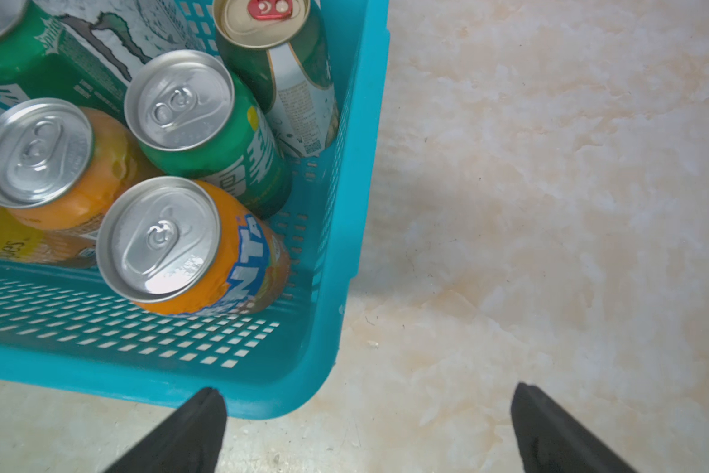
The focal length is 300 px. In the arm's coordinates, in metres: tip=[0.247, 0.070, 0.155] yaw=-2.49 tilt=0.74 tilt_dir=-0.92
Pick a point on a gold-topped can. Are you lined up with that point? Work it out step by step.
Gold-topped can: at (271, 41)
Where the gripper would land if it went straight down: (371, 341)
Offset right in the picture ~ -0.054 m
Offset up in the picture ~ 0.150 m
Picture right, in the arm's axes = (cos(yaw), sin(yaw)) = (cos(-2.49), sin(-2.49)) = (-0.795, -0.606)
Picture up, in the arm's axes = (-sin(yaw), cos(yaw)) = (0.606, -0.795)
Move = offset right * picture right + offset up * picture up = -0.054 * (-0.795, -0.606) + 0.150 * (0.606, -0.795) = (0.134, -0.087) m
Target = tip + move = (0.247, 0.070) + (0.134, -0.087) = (0.381, -0.017) m
Length of the move = sqrt(0.134**2 + (-0.087)**2) = 0.160 m
Lined up (within 0.02 m)? 0.160 >= 0.02, so no
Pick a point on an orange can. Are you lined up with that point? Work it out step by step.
Orange can: at (190, 256)
Where the gripper would land if it went straight down: (371, 341)
Offset right in the picture ~ -0.081 m
Offset up in the picture ~ 0.043 m
Picture right, in the arm's axes = (cos(yaw), sin(yaw)) = (cos(-2.49), sin(-2.49)) = (-0.795, -0.606)
Picture up, in the arm's axes = (-sin(yaw), cos(yaw)) = (0.606, -0.795)
Move = offset right * picture right + offset up * picture up = -0.081 * (-0.795, -0.606) + 0.043 * (0.606, -0.795) = (0.090, 0.015) m
Target = tip + move = (0.247, 0.070) + (0.090, 0.015) = (0.337, 0.085) m
Length of the move = sqrt(0.090**2 + 0.015**2) = 0.091 m
Lined up (within 0.02 m)? 0.091 >= 0.02, so no
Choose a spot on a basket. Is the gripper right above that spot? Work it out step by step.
Basket: at (36, 324)
Where the gripper would land if it went straight down: (371, 341)
Offset right in the picture ~ -0.182 m
Offset up in the picture ~ 0.013 m
Picture right, in the arm's axes = (cos(yaw), sin(yaw)) = (cos(-2.49), sin(-2.49)) = (-0.795, -0.606)
Picture up, in the arm's axes = (-sin(yaw), cos(yaw)) = (0.606, -0.795)
Move = offset right * picture right + offset up * picture up = -0.182 * (-0.795, -0.606) + 0.013 * (0.606, -0.795) = (0.153, 0.100) m
Target = tip + move = (0.247, 0.070) + (0.153, 0.100) = (0.400, 0.170) m
Length of the move = sqrt(0.153**2 + 0.100**2) = 0.183 m
Lined up (within 0.02 m)? 0.183 >= 0.02, so no
